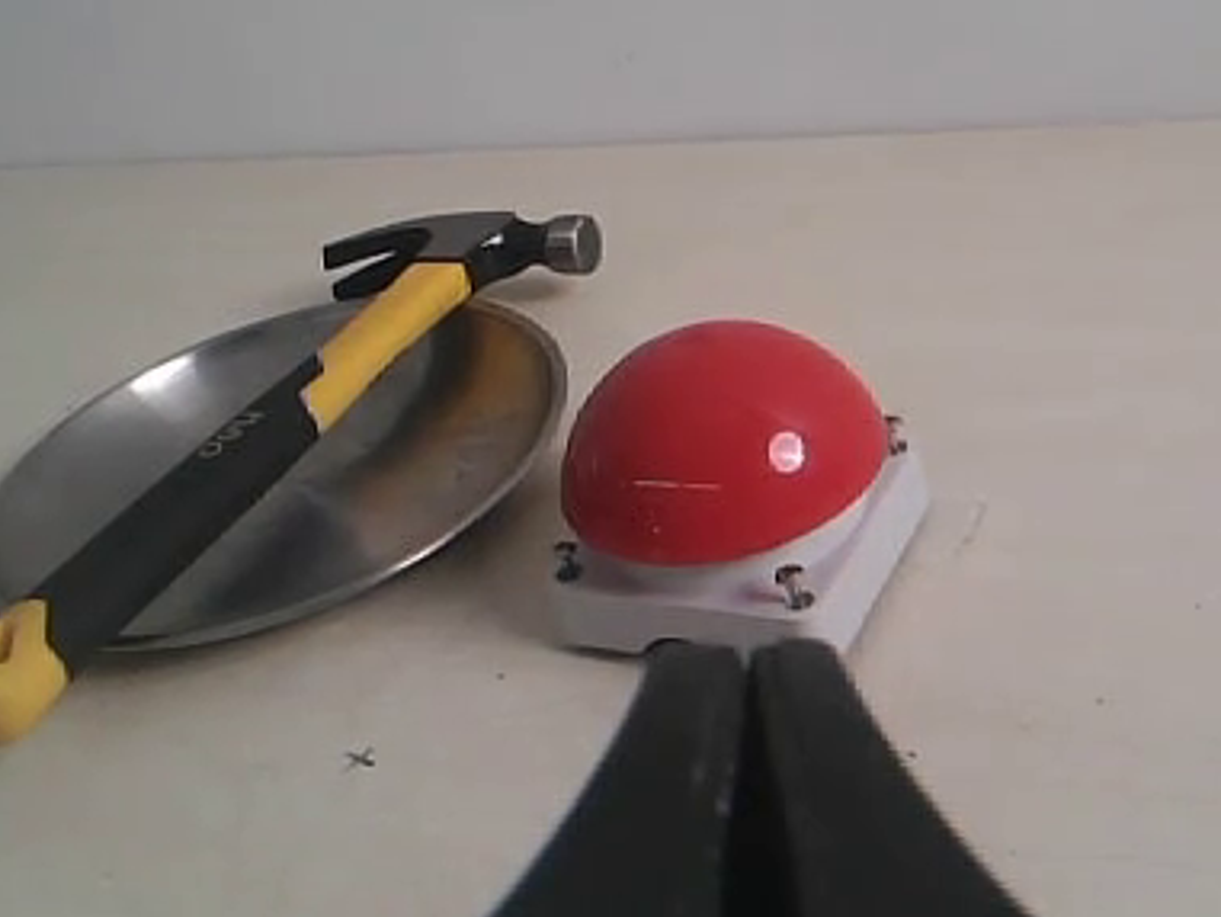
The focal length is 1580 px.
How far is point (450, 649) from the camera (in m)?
0.46
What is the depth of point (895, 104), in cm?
70.8
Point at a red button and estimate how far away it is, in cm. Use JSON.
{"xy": [729, 437], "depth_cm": 41.7}
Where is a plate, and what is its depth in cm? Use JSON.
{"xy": [453, 428], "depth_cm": 56.5}
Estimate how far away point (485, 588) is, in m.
0.48
